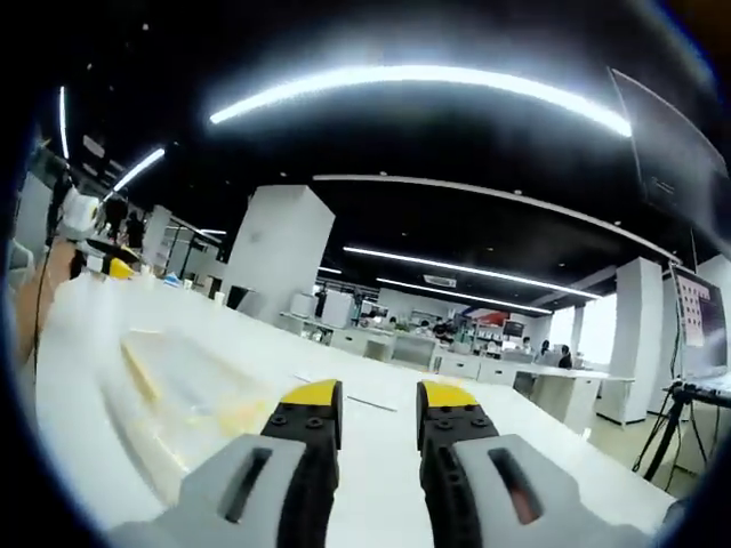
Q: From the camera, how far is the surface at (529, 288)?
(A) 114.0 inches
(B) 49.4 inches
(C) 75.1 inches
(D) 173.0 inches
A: D
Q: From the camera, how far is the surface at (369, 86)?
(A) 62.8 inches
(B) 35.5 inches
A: A
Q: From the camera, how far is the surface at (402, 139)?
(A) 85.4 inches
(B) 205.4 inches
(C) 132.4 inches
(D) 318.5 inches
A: A
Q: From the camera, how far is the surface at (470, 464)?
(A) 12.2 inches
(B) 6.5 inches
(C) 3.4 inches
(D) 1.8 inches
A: D
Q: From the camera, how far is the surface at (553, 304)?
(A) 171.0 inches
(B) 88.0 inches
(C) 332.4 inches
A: A
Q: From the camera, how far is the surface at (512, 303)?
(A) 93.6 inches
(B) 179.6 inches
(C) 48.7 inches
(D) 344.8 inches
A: B
